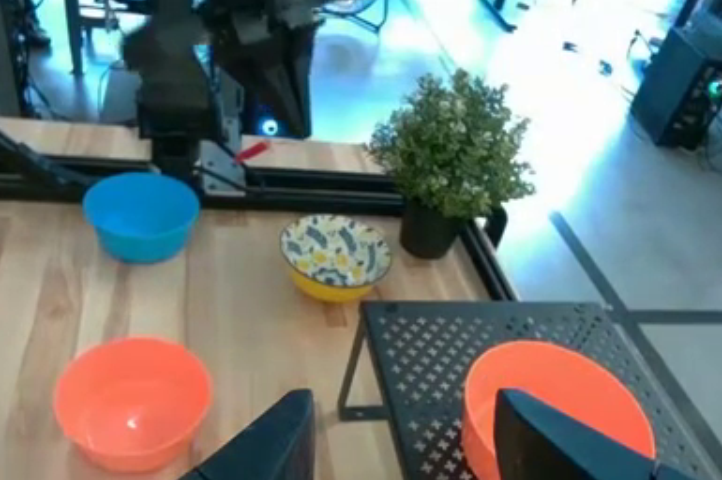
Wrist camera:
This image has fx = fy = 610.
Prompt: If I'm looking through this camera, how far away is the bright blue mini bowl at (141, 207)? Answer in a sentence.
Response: The camera is separated from the bright blue mini bowl at (141, 207) by 27.4 in.

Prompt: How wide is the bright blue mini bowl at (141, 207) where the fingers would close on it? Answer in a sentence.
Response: From the image, the width of the bright blue mini bowl at (141, 207) is estimated at 4.5 in.

